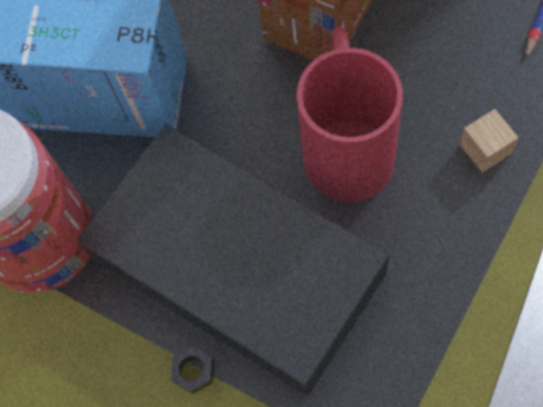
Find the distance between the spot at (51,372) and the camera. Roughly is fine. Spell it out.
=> six hundred twenty-two millimetres
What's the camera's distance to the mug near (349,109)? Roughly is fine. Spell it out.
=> six hundred fifty-one millimetres
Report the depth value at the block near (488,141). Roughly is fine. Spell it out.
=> six hundred thirty millimetres
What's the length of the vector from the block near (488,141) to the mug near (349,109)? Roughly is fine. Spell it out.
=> one hundred one millimetres
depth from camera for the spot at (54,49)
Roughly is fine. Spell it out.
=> five hundred ninety-nine millimetres
